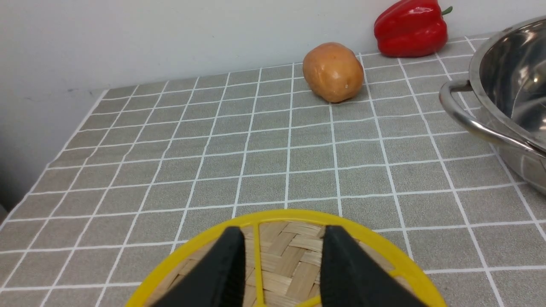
Depth of pixel (236, 80) from the viewer (meters)?
Answer: Around 0.555 metres
What's the distance from my viewpoint to pixel (201, 95) (meters)?
Answer: Around 0.539 metres
Tell me which of pixel (7, 120) and pixel (295, 143) is more distant from the lens.
Answer: Pixel (7, 120)
